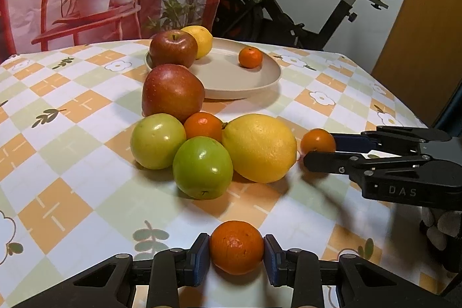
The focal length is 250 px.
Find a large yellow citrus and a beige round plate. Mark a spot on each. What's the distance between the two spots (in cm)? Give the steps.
Large yellow citrus: at (260, 148), depth ≈ 18.0 cm
Beige round plate: at (237, 80), depth ≈ 33.2 cm
Gap in the image plane ≈ 12.0 cm
Depth gap = 33.2 - 18.0 = 15.2 cm
Total distance = sqrt(gap in the image plane^2 + depth gap^2) = sqrt(12.0^2 + 15.2^2) = 19.4 cm
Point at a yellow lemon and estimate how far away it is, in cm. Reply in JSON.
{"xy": [200, 41], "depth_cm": 32.0}
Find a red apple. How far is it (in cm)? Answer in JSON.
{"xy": [173, 92], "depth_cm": 19.8}
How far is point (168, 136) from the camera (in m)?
0.19
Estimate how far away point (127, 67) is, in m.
0.32
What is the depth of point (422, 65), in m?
0.60
